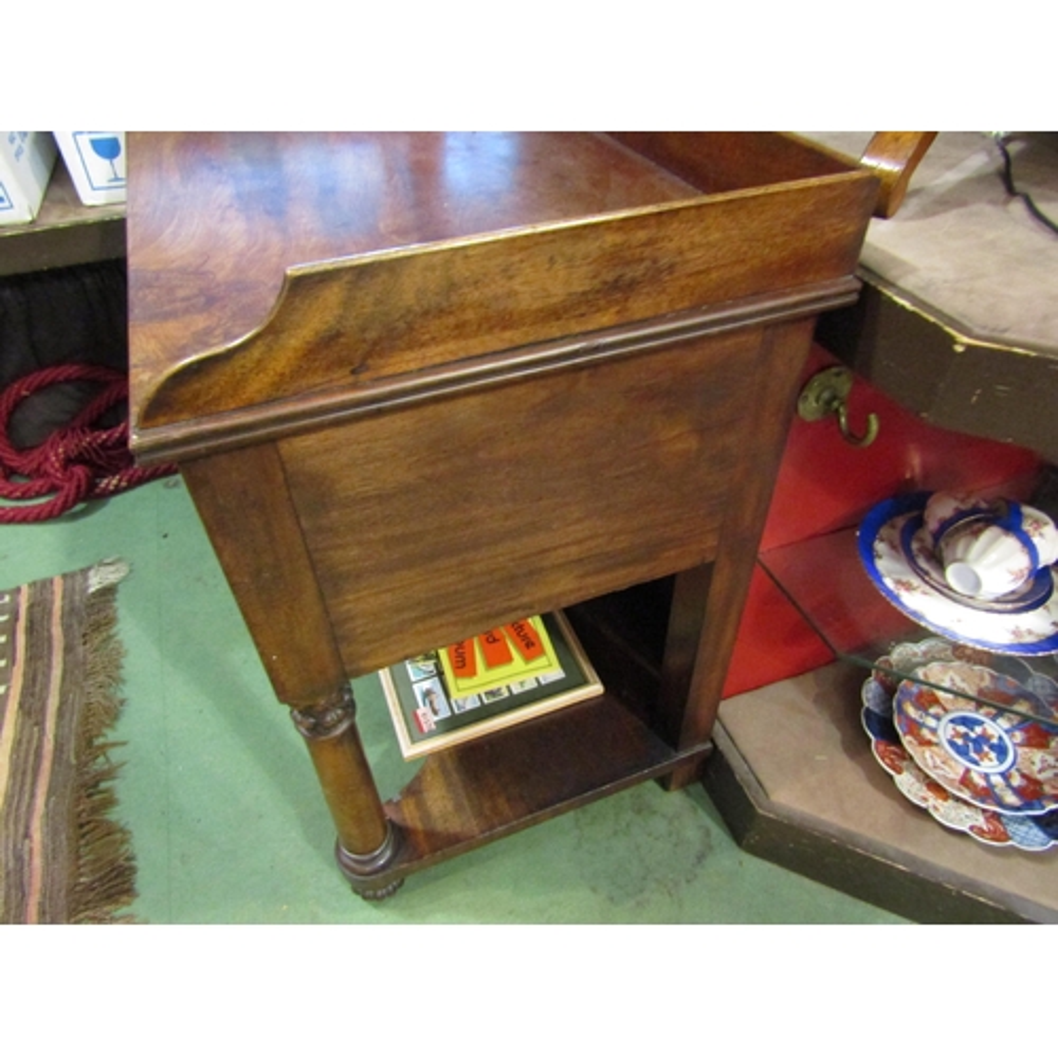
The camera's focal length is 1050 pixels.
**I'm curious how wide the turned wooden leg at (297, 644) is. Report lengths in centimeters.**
7.8 cm.

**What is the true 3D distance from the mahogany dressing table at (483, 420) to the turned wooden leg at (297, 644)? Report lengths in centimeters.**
31.9 cm.

